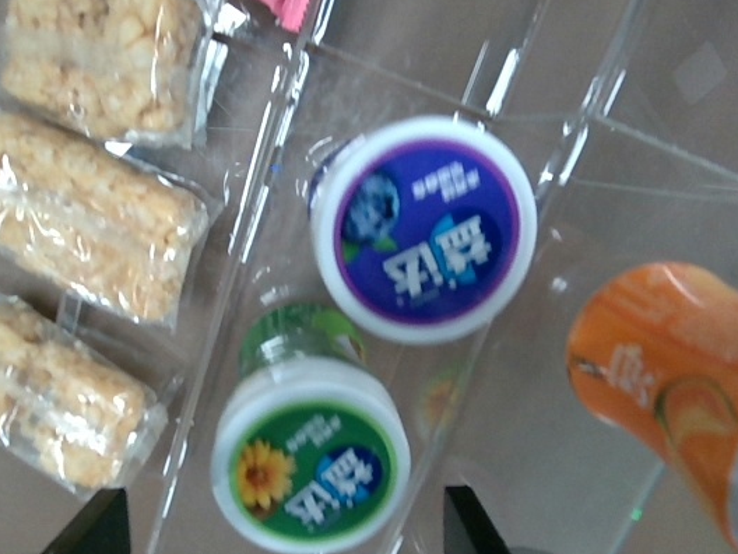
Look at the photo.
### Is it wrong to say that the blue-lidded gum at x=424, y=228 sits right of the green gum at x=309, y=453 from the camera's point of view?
No.

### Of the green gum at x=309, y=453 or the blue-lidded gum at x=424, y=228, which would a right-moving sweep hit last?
The blue-lidded gum.

